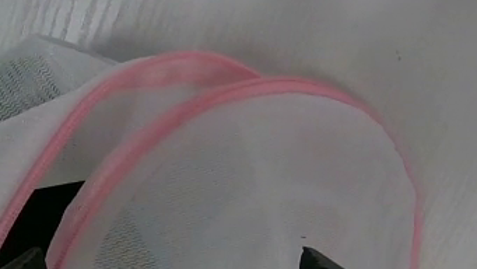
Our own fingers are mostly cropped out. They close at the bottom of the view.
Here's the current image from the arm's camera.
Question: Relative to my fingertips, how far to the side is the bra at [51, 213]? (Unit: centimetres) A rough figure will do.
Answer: 3 centimetres left

